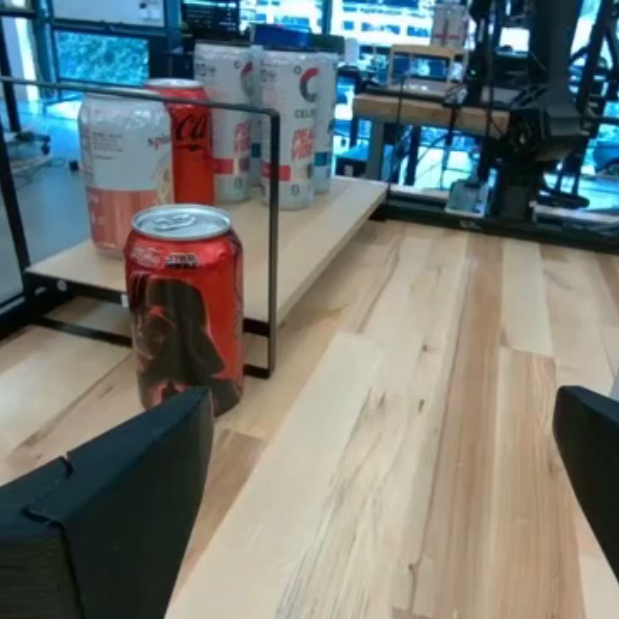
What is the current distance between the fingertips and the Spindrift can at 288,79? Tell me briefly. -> The Spindrift can at 288,79 is 44.5cm away.
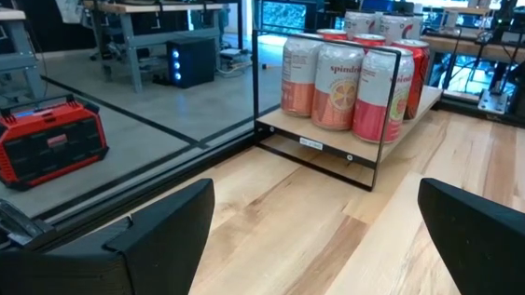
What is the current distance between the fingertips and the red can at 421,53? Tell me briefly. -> The red can at 421,53 is 38.2cm away.
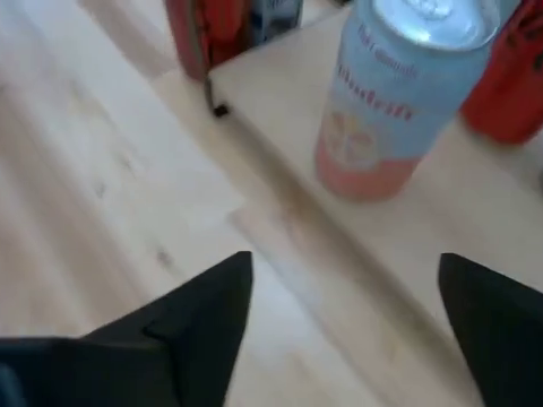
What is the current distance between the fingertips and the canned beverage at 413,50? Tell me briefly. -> The canned beverage at 413,50 is 9.0cm away.
